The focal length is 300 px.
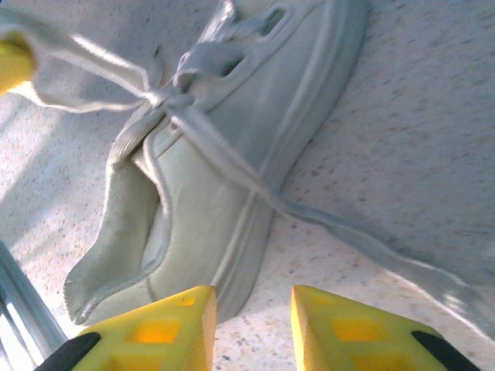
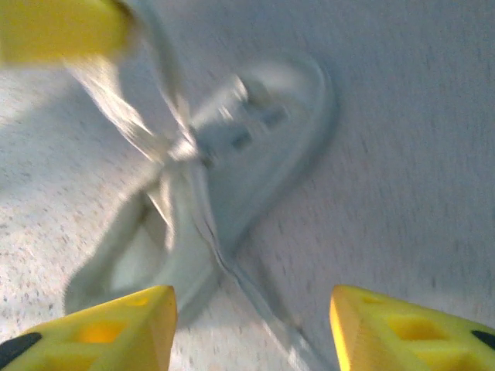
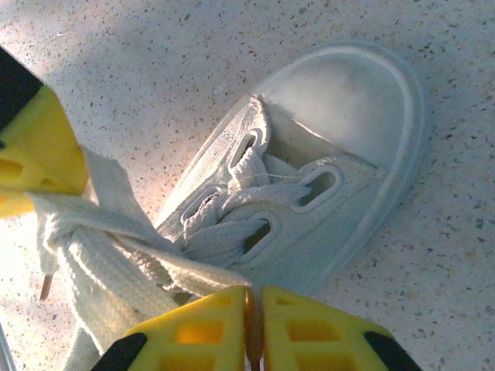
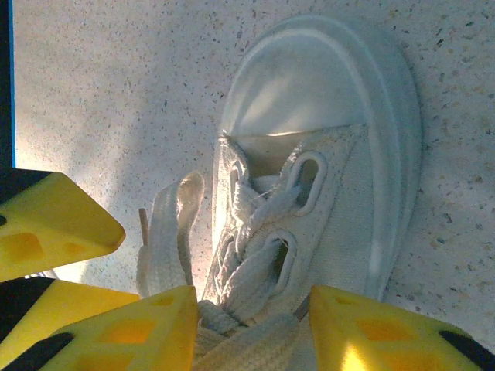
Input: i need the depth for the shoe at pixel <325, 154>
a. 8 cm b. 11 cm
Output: b
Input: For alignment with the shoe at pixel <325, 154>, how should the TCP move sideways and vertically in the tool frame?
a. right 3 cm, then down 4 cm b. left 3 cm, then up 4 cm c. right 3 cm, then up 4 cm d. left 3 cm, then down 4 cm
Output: c
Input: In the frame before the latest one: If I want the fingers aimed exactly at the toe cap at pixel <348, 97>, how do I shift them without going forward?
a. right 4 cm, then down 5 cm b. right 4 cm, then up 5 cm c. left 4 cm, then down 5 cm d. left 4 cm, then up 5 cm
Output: b
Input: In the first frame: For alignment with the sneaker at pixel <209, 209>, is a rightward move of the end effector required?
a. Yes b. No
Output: b
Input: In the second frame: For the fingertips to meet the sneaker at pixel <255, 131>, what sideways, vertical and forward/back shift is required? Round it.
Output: right 0 cm, then up 2 cm, then forward 13 cm
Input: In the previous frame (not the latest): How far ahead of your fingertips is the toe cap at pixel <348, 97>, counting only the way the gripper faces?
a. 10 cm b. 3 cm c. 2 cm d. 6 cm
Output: d
